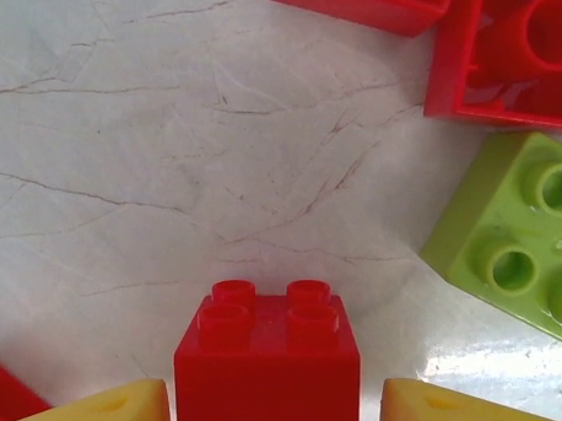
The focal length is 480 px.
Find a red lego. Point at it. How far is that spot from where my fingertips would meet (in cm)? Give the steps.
Where the fingertips would meet: at (274, 404), depth ≈ 9.3 cm
Red lego: at (265, 365), depth ≈ 7.8 cm
Ahead = object depth - fingertip depth = 7.8 - 9.3 = -1.5 cm
Right of the fingertips ≈ -0.2 cm
Down from the fingertips ≈ -1.2 cm
Distance = √(ahead² + right² + down²) = √((-1.5)² + (-0.2)² + (-1.2)²) = 1.9 cm
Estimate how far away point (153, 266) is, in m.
0.111
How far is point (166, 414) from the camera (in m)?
0.091
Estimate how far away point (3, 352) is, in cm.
11.6
